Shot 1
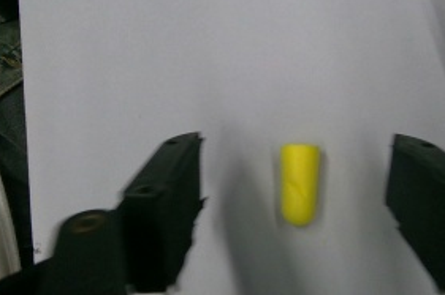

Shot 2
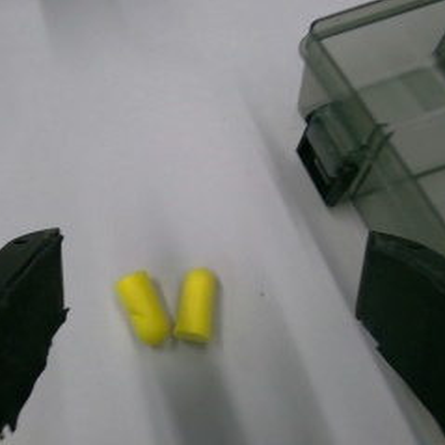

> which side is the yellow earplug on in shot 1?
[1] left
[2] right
[2]
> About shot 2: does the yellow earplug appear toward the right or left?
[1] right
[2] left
[2]
